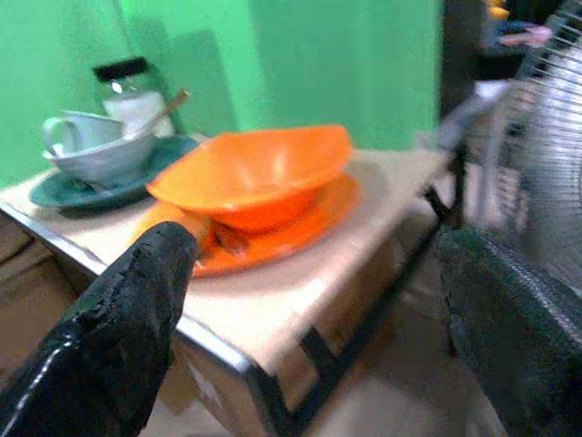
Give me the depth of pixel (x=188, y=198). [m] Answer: ~0.359 meters
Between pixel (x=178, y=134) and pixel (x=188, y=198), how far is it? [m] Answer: ~0.412 meters
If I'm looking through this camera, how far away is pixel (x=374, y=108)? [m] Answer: ~0.441 meters
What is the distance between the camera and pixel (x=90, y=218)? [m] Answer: ~0.440 meters
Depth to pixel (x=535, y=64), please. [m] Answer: ~0.373 meters
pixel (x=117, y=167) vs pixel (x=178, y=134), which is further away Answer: Pixel (x=178, y=134)
